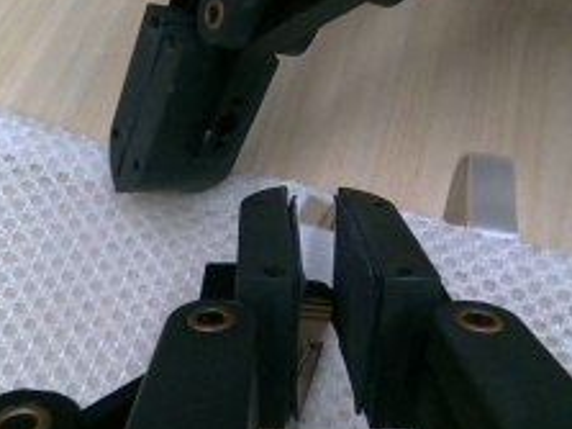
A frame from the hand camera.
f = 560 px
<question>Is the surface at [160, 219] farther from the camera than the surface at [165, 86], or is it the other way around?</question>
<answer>surface at [160, 219]</answer>
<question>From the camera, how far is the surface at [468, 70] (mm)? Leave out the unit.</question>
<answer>165</answer>
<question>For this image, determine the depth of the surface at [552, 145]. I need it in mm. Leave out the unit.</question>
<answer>156</answer>
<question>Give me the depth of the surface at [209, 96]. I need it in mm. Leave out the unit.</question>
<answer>110</answer>
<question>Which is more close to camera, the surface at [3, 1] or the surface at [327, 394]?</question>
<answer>surface at [327, 394]</answer>
